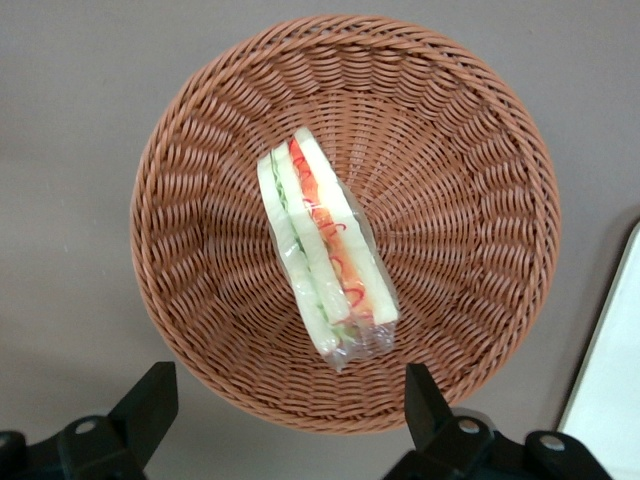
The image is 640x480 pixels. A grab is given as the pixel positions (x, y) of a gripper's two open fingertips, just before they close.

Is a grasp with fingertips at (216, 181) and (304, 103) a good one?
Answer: No

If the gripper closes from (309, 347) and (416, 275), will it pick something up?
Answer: Yes

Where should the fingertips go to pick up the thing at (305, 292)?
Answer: [[281, 292], [385, 240]]

